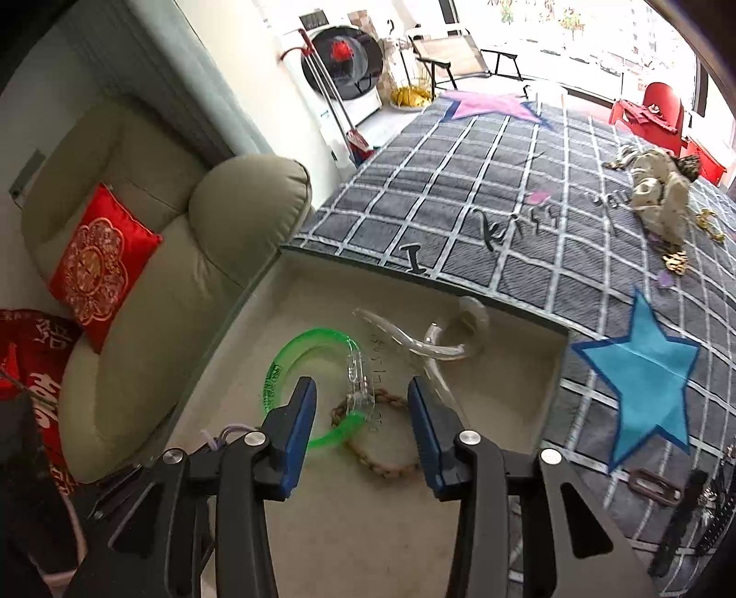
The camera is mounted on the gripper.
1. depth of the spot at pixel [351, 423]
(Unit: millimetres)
Somewhere near 144 millimetres.
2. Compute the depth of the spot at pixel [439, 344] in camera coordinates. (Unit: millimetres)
146 millimetres from the camera.
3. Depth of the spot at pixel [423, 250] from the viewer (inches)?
8.3 inches.
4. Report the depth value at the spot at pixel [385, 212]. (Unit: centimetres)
That's 24.3 centimetres.
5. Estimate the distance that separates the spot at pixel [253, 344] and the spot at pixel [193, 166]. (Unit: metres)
Roughly 0.885 metres.
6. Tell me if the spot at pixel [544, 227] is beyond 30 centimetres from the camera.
No
